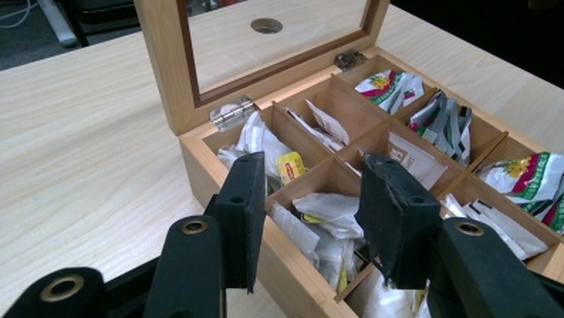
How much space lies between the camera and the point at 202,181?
0.228 metres

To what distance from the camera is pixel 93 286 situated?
0.056 m

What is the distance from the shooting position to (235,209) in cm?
7.4

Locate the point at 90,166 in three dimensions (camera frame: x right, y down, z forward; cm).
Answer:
(-17.8, 0.7, 28.9)

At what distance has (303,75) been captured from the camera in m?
0.275

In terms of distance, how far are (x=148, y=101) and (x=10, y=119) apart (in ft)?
0.434

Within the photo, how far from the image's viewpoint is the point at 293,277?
0.547ft

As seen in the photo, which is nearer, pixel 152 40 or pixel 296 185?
pixel 152 40

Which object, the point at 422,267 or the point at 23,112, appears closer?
the point at 422,267

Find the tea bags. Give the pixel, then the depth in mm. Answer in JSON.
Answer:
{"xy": [328, 206], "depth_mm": 200}

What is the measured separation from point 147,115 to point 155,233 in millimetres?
143

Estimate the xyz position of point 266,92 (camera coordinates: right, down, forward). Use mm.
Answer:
(-13, -55, 258)

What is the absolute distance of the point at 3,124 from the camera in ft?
1.029

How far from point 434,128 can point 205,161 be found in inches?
7.17

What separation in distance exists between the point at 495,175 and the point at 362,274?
155 mm

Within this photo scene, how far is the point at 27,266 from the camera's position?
0.229m

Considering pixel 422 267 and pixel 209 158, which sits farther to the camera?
pixel 209 158

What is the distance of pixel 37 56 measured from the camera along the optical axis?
55.02 inches
